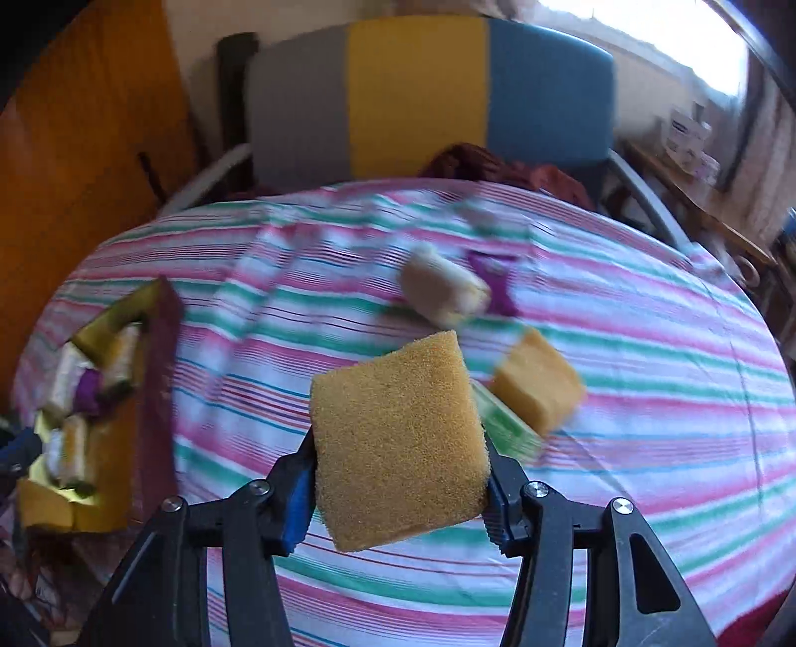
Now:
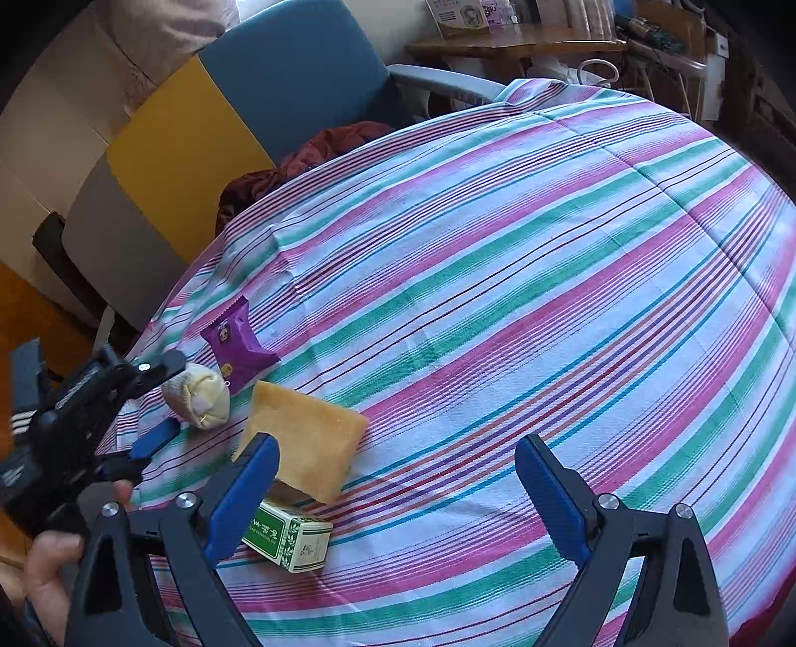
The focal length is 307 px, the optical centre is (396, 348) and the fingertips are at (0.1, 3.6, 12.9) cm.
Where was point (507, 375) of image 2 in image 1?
[650, 421]
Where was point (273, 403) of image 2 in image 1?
[540, 348]
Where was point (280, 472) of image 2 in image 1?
[538, 394]
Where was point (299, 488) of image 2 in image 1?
[547, 412]
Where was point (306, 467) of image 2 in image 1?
[555, 401]
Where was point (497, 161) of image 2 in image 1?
[674, 300]
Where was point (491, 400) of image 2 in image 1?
[639, 429]
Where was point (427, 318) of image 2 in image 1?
[623, 364]
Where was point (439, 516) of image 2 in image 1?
[596, 479]
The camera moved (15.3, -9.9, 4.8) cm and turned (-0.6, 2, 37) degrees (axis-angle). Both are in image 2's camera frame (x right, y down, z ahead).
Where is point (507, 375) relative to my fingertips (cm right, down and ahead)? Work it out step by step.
Same point in image 1: (650, 421)
Lens distortion: too large to triangulate
Depth by eye ≈ 16.0 cm
Right of the camera ≈ 6.1 cm
Down from the camera ≈ 1.4 cm
Offset = (right, down, depth) - fingertips = (6.1, 1.4, 16.0) - (0.1, 3.6, 12.9) = (6.0, -2.2, 3.1) cm
Between the fingers? no
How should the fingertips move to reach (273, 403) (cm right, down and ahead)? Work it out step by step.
Same point in image 1: (540, 348)
Lens distortion: too large to triangulate
Depth by eye ≈ 17.0 cm
Right of the camera ≈ -7.3 cm
Down from the camera ≈ 3.2 cm
Offset = (right, down, depth) - fingertips = (-7.3, 3.2, 17.0) - (0.1, 3.6, 12.9) = (-7.4, -0.4, 4.1) cm
Between the fingers? no
